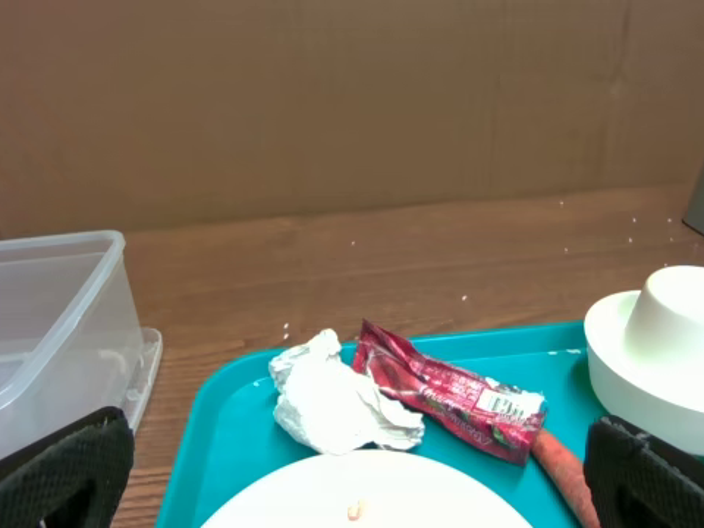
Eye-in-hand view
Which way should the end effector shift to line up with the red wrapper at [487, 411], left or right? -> Hmm, right.
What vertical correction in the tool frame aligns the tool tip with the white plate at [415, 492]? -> Go 14.3 cm down.
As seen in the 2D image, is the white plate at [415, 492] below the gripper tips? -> Yes.
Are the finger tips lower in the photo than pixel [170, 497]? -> No.
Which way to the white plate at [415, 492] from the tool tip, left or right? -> Right!
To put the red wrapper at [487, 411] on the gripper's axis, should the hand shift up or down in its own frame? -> Move down.
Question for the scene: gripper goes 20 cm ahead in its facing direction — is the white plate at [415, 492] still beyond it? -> no
